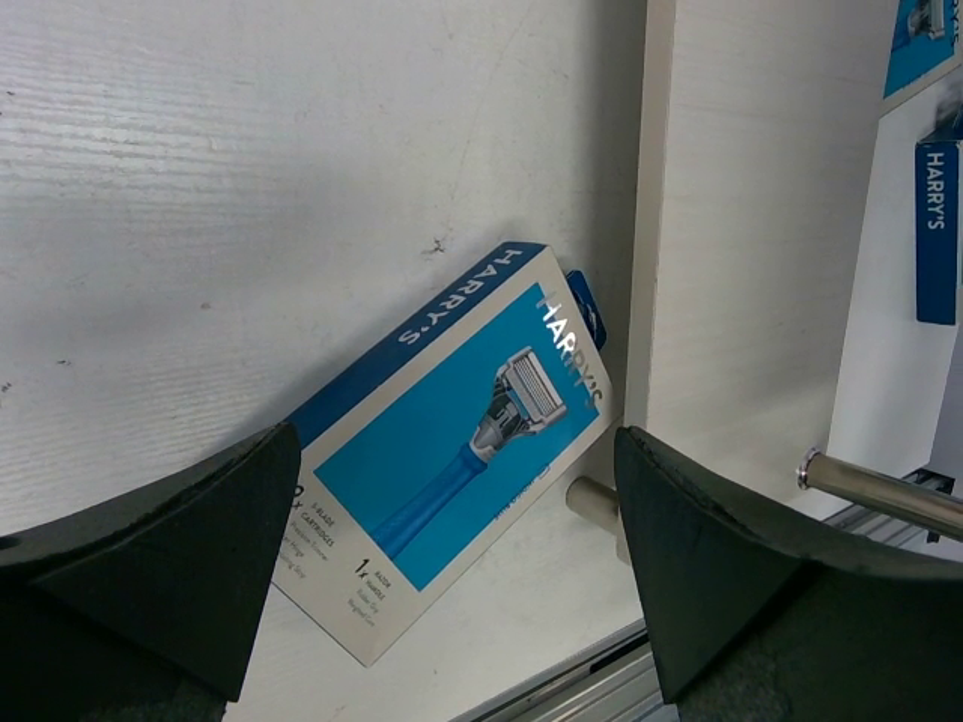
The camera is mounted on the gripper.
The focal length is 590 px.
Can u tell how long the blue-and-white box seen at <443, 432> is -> 18.5 centimetres
